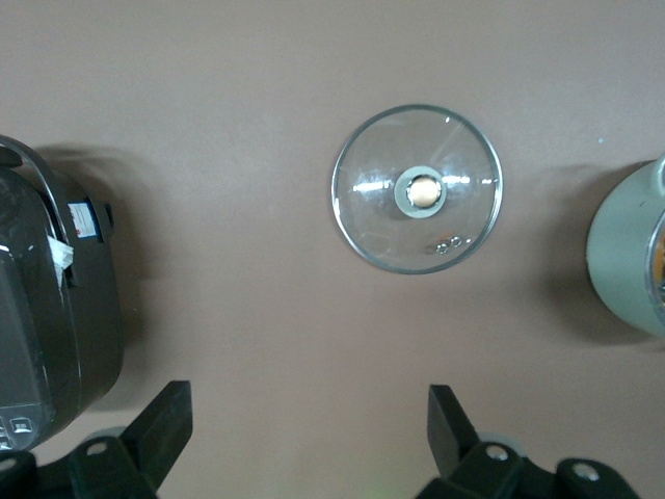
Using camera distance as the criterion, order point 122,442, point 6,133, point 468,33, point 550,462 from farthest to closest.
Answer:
point 550,462 > point 6,133 > point 468,33 > point 122,442

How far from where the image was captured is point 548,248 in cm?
58.4

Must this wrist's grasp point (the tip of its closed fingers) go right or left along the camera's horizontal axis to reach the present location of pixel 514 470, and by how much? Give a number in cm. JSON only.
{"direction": "right", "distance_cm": 5.4}

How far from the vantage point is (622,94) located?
0.549 meters

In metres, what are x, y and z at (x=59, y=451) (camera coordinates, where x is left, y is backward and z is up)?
(0.457, -0.662, -0.328)

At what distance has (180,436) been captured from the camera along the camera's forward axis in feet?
0.459

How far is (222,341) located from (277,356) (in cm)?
8.8

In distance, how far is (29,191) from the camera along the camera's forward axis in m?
0.449

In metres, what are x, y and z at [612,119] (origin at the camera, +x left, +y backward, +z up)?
(-0.385, -0.555, 0.188)

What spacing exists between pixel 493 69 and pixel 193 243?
0.494 meters

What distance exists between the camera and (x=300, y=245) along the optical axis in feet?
1.956

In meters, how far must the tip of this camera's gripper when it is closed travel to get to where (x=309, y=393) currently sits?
0.492

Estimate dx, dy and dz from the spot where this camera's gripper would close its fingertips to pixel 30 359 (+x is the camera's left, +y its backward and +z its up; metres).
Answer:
(0.322, -0.271, -0.052)

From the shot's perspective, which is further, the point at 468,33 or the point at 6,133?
the point at 6,133

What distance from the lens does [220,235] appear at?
0.598 meters

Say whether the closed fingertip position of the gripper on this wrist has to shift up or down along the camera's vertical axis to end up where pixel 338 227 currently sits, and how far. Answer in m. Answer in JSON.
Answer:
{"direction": "up", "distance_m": 0.101}

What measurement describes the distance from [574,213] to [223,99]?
1.729 ft

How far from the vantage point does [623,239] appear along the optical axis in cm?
48.8

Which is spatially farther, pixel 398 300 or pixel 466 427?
pixel 398 300

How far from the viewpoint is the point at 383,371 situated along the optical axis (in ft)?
2.033

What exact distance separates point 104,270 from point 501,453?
56.1cm

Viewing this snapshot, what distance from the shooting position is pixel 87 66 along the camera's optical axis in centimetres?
56.8

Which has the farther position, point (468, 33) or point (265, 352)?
point (265, 352)

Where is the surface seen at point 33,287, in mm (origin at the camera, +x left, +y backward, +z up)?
(329, -434, -36)

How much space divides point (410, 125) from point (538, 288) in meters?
0.304

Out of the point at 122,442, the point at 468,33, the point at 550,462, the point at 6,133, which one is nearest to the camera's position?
the point at 122,442

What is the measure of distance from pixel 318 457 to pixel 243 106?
1.812 feet
